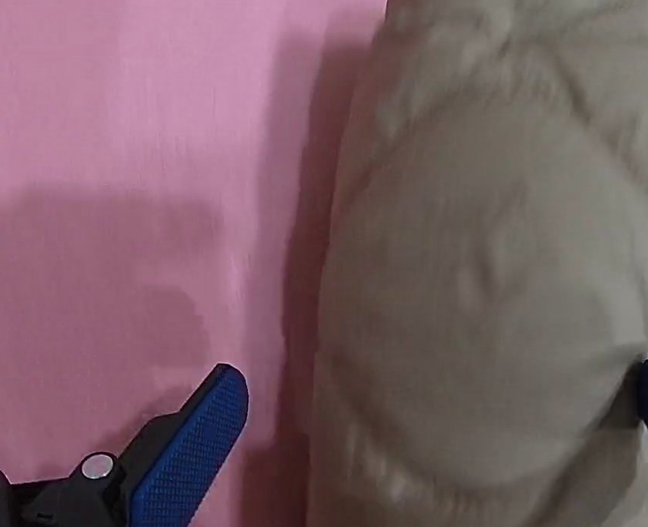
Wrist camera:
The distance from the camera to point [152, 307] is 14.4 cm.
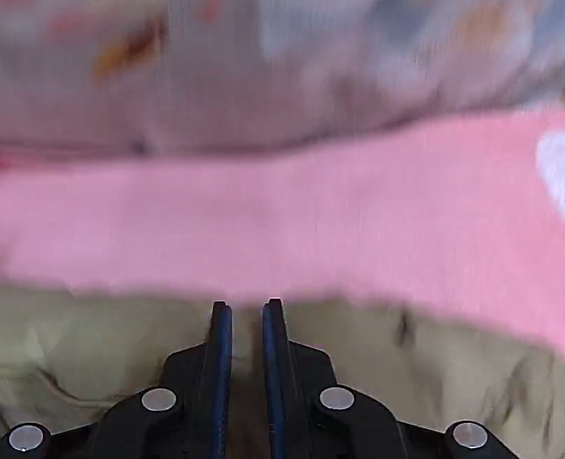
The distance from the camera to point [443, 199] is 23.6 cm.
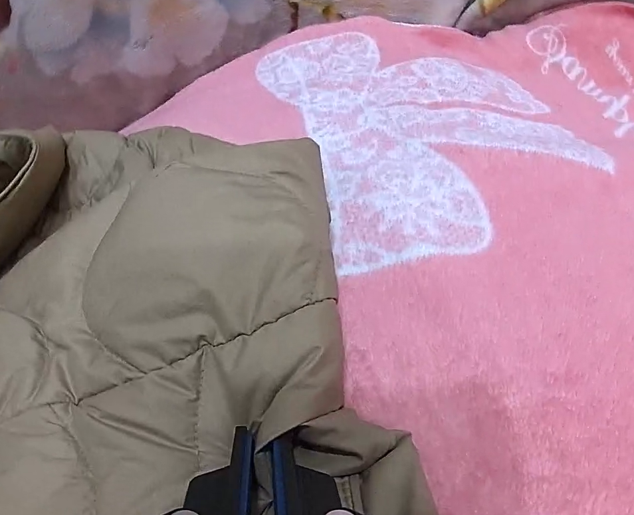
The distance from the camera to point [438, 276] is 15.2 cm.
